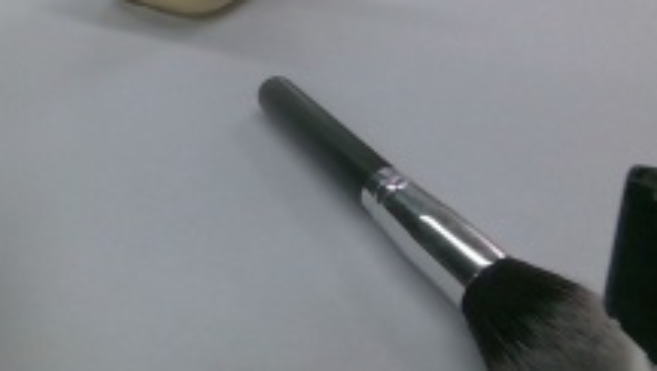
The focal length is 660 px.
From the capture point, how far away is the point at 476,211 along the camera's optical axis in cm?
23.5

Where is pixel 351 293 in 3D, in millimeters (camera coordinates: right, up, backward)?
(6, -32, -205)

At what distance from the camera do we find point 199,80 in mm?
297

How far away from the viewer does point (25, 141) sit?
25.7 cm

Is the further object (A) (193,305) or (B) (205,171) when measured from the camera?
(B) (205,171)

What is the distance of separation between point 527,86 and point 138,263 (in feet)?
0.60

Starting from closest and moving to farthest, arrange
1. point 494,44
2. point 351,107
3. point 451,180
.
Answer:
point 451,180
point 351,107
point 494,44

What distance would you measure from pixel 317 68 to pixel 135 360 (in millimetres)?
170

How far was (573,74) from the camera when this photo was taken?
1.013ft

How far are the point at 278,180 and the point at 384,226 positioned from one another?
0.05 m

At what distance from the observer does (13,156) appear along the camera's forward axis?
0.815 ft

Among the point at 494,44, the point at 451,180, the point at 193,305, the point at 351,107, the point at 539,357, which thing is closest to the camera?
the point at 539,357

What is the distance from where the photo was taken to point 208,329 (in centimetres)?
19.1

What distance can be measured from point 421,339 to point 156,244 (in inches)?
3.47

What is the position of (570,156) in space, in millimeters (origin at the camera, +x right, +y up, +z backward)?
(88, 11, -261)

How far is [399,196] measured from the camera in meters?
0.21

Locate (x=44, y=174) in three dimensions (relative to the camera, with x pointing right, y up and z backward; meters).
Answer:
(-0.109, 0.004, -0.241)

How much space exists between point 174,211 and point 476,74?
0.507 ft

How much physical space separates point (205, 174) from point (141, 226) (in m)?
0.03

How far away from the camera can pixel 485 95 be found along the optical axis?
292mm

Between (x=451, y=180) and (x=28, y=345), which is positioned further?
(x=451, y=180)

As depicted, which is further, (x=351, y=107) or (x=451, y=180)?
(x=351, y=107)

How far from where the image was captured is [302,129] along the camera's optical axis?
252mm
